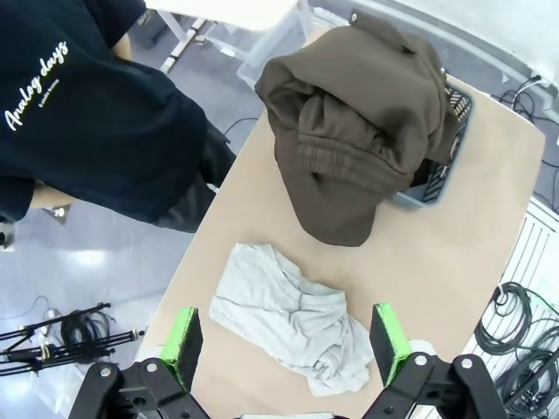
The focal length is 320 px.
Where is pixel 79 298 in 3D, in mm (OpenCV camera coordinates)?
(-1320, 578, 1750)

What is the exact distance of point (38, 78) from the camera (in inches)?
13.27

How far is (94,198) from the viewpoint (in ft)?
2.009

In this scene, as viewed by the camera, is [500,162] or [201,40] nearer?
[500,162]

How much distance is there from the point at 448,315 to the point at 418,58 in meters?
0.456

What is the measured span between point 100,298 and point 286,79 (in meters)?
1.858

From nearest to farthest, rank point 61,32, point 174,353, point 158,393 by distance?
point 158,393 < point 174,353 < point 61,32

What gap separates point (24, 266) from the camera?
1.939m

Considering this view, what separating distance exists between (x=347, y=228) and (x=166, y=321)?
444mm

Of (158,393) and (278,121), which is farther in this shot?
(278,121)

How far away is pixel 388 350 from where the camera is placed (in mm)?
108

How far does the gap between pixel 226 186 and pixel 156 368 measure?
57.4 centimetres

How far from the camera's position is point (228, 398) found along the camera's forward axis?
1.937 feet

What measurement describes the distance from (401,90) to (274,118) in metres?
0.214

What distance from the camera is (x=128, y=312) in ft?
5.399

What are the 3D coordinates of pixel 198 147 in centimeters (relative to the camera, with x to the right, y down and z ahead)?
(-20.1, -15.8, 76.3)

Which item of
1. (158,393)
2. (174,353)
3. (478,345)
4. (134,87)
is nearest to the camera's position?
(158,393)

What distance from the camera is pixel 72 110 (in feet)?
1.374

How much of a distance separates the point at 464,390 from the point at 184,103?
0.734 meters

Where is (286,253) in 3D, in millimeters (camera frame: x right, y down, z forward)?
(15, 82, 606)

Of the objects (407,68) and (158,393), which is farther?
(407,68)

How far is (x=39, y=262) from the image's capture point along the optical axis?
6.203ft

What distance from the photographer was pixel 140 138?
0.568m
